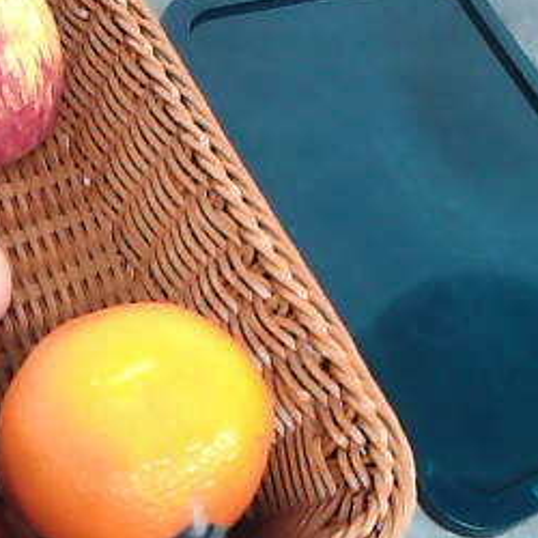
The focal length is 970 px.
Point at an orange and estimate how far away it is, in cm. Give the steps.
Location: (138, 414)
Endpoints: (4, 485), (259, 375)
Span in pixels = √((259 - 4)² + (485 - 375)²) = 278 px
Physical span ≈ 7.5 cm
Distance from the camera = focal length · physical span / span in pixels = 970 · 7.5 / 278 = 26.2 cm
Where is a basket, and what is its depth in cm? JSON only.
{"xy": [138, 203], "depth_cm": 35.0}
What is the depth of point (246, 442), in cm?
27.6
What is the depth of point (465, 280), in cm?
40.4
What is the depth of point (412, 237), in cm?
40.8
